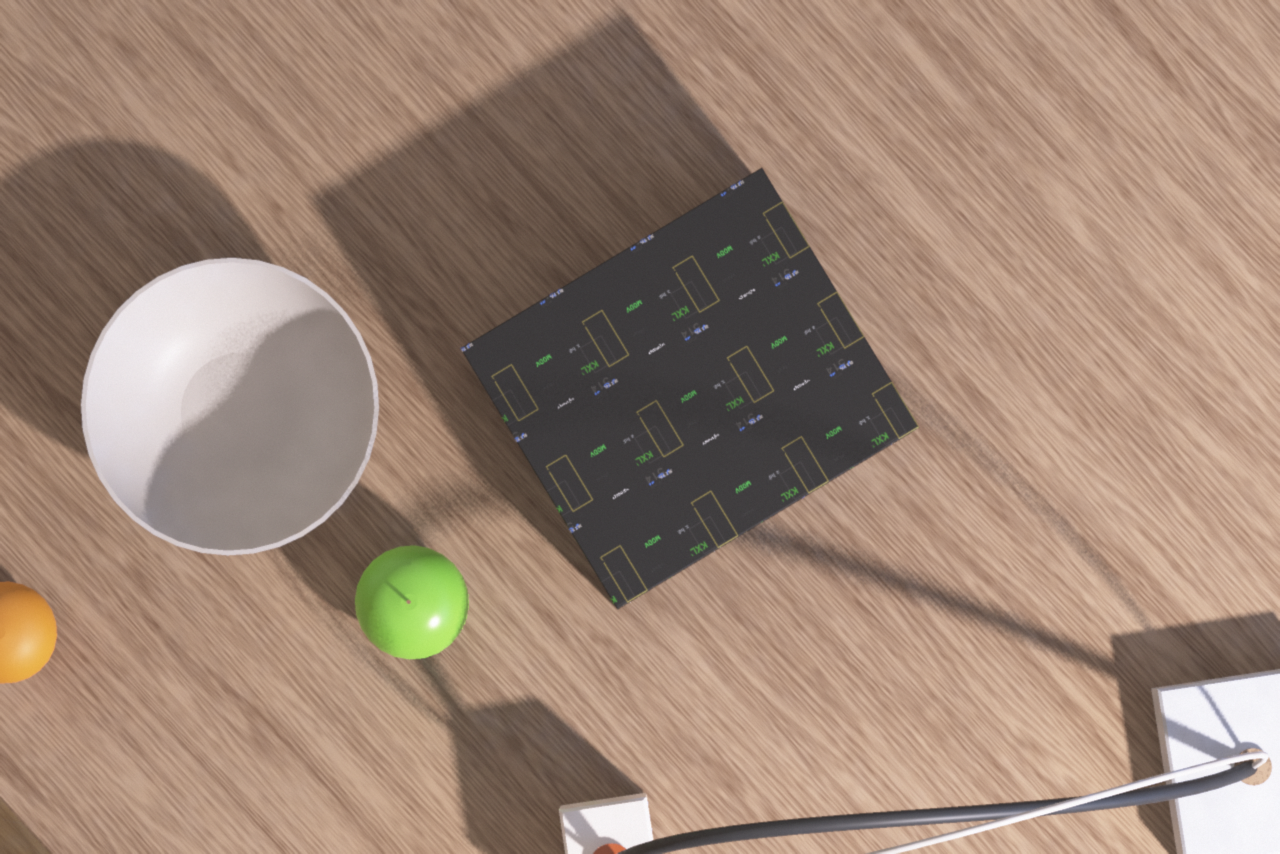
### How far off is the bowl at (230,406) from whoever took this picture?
About 2.80m from the camera.

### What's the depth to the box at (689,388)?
That's 2.72m.

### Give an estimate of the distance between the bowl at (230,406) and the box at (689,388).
Estimated: 0.32m.

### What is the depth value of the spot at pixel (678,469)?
2.71m, roughly.

